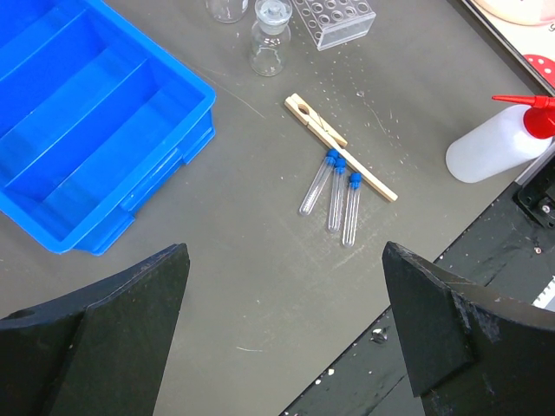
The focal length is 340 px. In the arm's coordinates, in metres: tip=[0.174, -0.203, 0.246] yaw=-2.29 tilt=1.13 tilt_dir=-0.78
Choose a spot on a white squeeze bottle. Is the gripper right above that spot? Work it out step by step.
White squeeze bottle: pixel (517, 134)
Spot straight below the gripper: (258, 279)
Gap right in the picture ≈ 0.247 m
Gap up in the picture ≈ 0.137 m
Picture right, in the arm's axes = (cos(yaw), sin(yaw)) = (cos(-2.29), sin(-2.29)) = (-0.659, -0.752)
Picture up, in the arm's axes = (-sin(yaw), cos(yaw)) = (0.752, -0.659)
Move = gap right · picture right + gap up · picture up = 0.247 · (-0.659, -0.752) + 0.137 · (0.752, -0.659) = (-0.060, -0.276) m
Goal = tip + move = (0.174, -0.203) + (-0.060, -0.276) = (0.114, -0.479) m
Distance to move = √((-0.060)² + (-0.276)²) = 0.282 m
Lined up (within 0.02 m)? 0.282 ≥ 0.02, so no
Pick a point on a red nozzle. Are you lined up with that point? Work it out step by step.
Red nozzle: pixel (538, 120)
Spot straight below the gripper: (258, 279)
Gap right in the picture ≈ 0.252 m
Gap up in the picture ≈ 0.141 m
Picture right, in the arm's axes = (cos(yaw), sin(yaw)) = (cos(-2.29), sin(-2.29)) = (-0.659, -0.752)
Picture up, in the arm's axes = (-sin(yaw), cos(yaw)) = (0.752, -0.659)
Move = gap right · picture right + gap up · picture up = 0.252 · (-0.659, -0.752) + 0.141 · (0.752, -0.659) = (-0.060, -0.282) m
Goal = tip + move = (0.174, -0.203) + (-0.060, -0.282) = (0.114, -0.485) m
Distance to move = √((-0.060)² + (-0.282)²) = 0.288 m
Lined up (within 0.02 m)? 0.288 ≥ 0.02, so no
